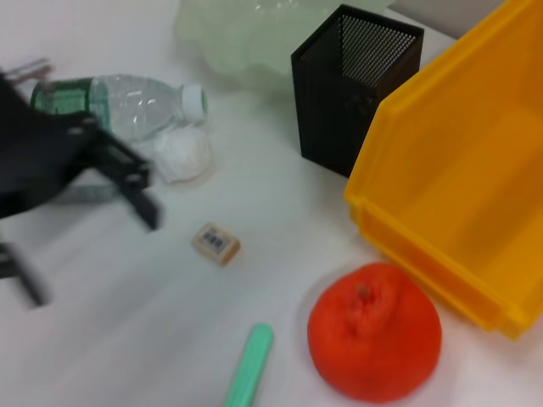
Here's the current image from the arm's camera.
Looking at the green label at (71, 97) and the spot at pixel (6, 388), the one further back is the green label at (71, 97).
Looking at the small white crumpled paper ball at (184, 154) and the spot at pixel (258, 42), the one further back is the spot at pixel (258, 42).
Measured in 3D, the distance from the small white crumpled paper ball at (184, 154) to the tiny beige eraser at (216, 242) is 8 cm.
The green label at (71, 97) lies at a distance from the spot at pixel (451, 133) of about 32 cm.
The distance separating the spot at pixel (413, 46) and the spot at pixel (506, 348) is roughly 22 cm.
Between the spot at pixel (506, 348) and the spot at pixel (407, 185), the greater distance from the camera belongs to the spot at pixel (407, 185).
